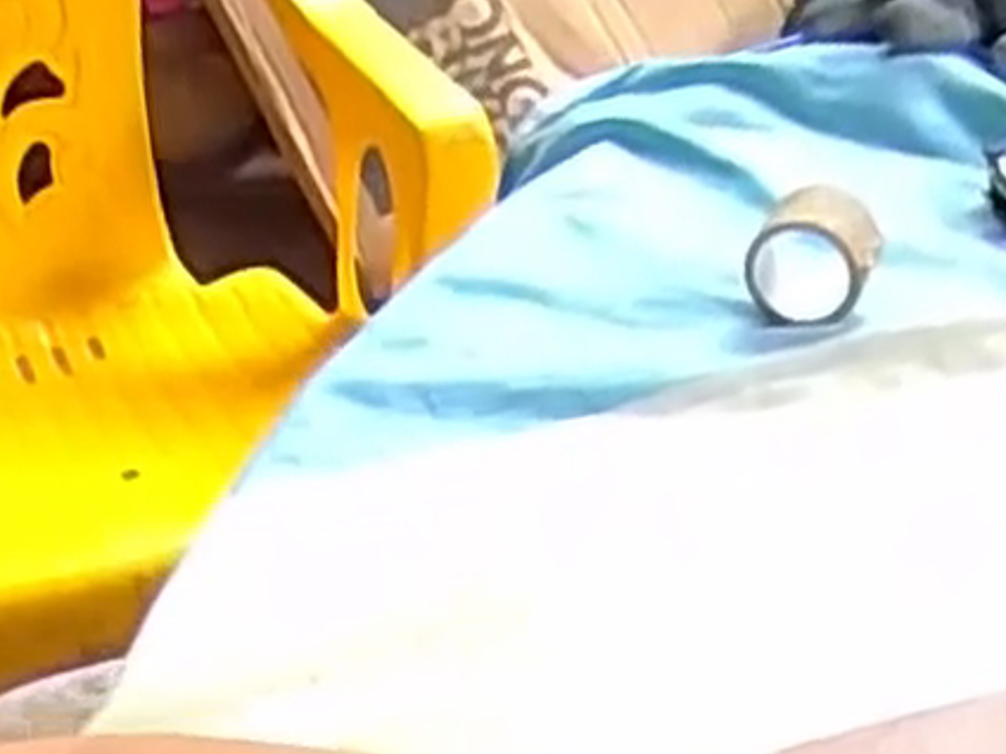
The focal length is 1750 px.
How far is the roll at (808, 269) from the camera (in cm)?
48.2
